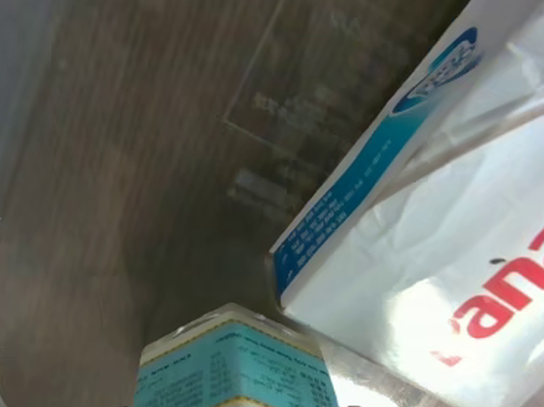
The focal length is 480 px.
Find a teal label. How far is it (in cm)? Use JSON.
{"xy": [234, 363], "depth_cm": 7.8}
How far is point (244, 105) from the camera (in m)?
0.088
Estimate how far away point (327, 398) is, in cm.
8.3
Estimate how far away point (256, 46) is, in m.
0.084
